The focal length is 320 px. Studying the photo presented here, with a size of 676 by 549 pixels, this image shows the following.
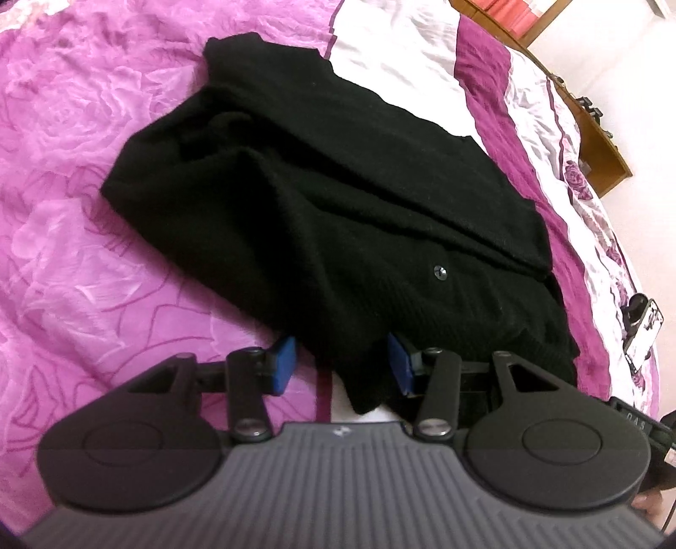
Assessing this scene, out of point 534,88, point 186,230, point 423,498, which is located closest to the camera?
point 423,498

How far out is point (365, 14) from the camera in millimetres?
558

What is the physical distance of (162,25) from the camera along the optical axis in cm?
21.5

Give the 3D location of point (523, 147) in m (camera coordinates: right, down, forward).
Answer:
(0.402, -0.251, 0.583)

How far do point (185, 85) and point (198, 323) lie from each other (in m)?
0.195

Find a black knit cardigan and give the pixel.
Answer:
(317, 203)

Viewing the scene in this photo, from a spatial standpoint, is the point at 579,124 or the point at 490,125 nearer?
the point at 490,125

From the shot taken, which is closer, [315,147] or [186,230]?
[186,230]

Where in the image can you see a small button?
(440,273)

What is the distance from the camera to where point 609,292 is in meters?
0.499

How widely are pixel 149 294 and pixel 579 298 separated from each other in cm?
52.8

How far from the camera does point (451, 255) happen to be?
243 millimetres

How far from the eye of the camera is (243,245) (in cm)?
15.1

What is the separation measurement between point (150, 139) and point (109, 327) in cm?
10.5

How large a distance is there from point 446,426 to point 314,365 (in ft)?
0.353

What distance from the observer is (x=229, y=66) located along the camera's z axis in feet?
0.621

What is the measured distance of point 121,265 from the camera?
126 millimetres

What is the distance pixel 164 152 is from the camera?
15.1 centimetres

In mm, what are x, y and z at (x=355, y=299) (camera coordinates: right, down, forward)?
(6, 19, 157)
